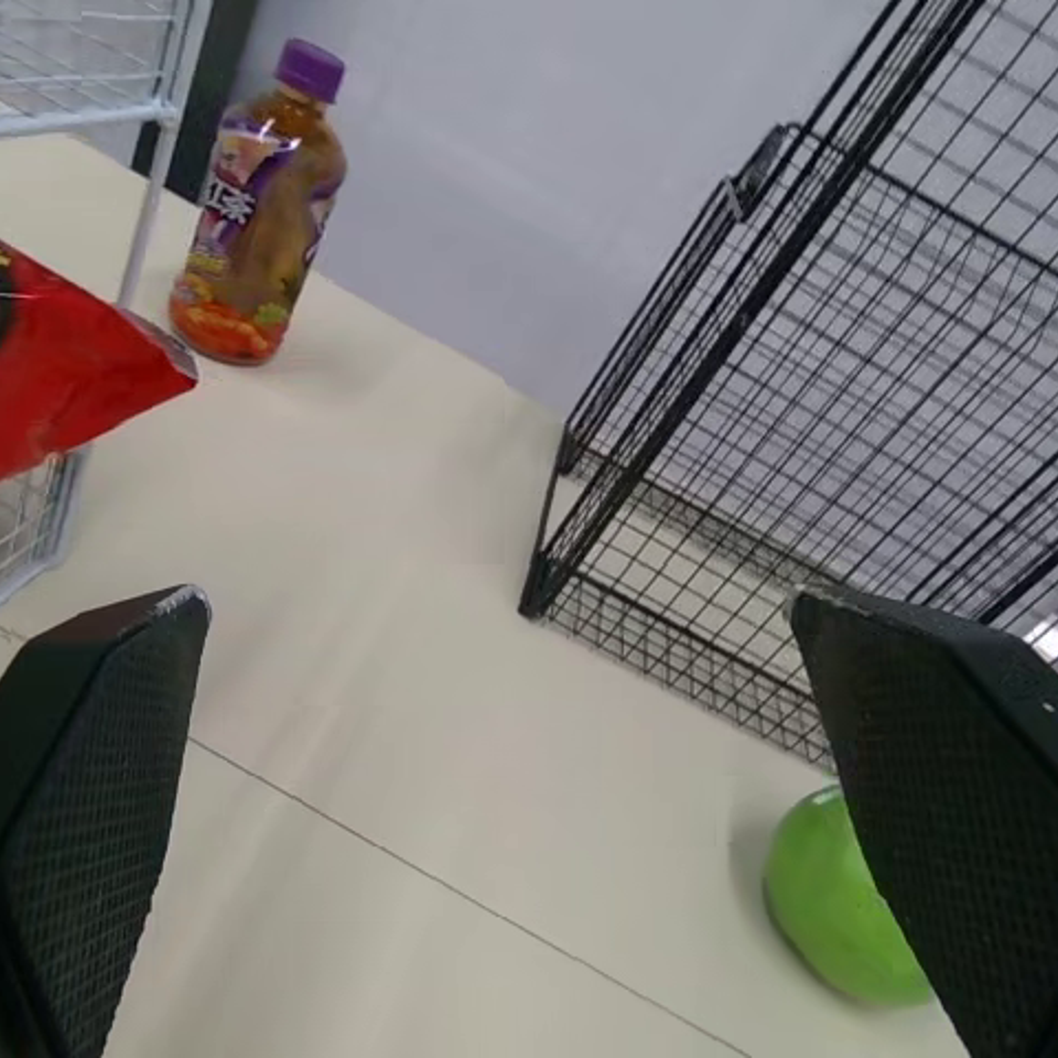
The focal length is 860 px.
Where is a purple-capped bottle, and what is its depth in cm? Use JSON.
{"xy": [274, 177], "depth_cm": 39.9}
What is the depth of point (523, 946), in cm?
26.5
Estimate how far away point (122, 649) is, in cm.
7.5
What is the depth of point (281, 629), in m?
0.325
